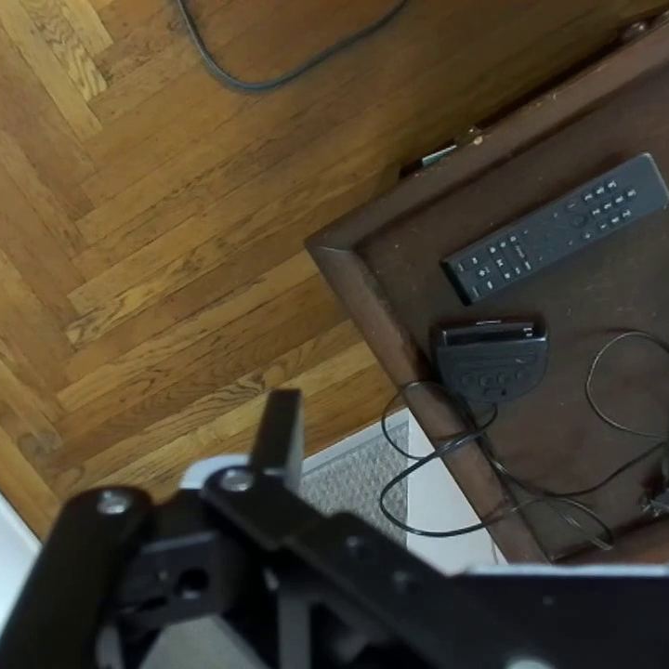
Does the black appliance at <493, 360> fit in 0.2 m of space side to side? yes
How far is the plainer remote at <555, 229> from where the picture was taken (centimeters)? Its depth is about 54 cm.
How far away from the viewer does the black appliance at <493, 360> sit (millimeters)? The camera is 564 mm from the black appliance at <493, 360>.
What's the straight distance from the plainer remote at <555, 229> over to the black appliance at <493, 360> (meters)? Estimated: 0.12 m.
